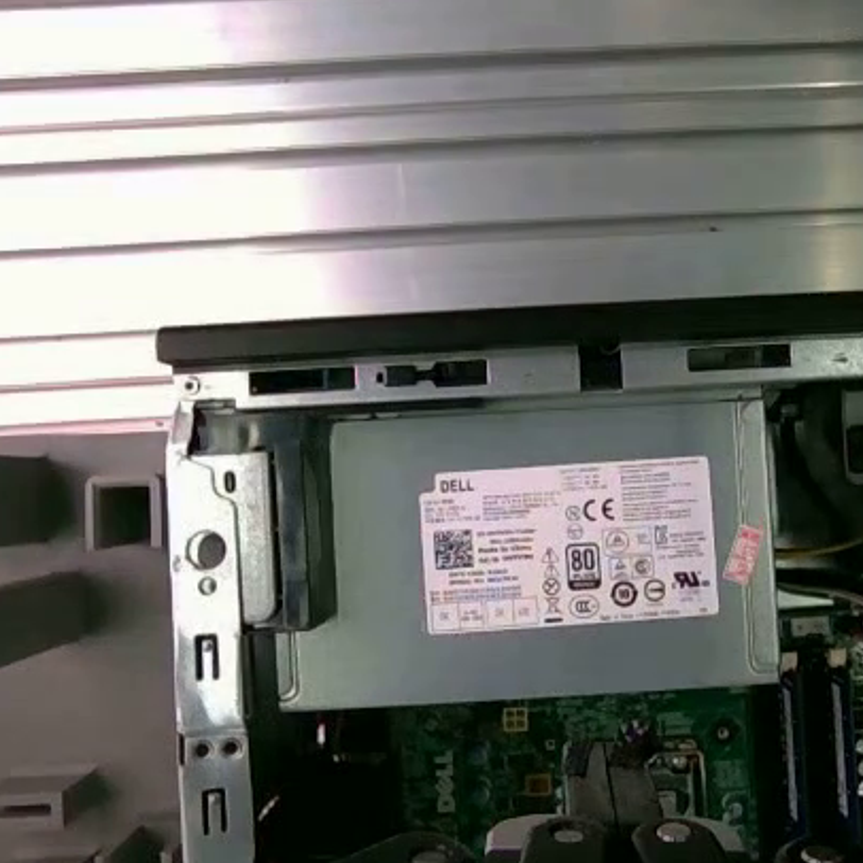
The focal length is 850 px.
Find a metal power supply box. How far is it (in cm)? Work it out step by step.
Location: (581, 589)
Edge pixels: (337, 564), (770, 540)
Span in the image = √((770 - 337)² + (564 - 540)²) = 434 px
True span ≈ 11.5 cm
Depth = focal length · true span / span in the image = 850 · 11.5 / 434 = 22.5 cm
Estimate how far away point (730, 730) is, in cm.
36.4
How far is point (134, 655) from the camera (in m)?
0.370
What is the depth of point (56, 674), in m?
0.369
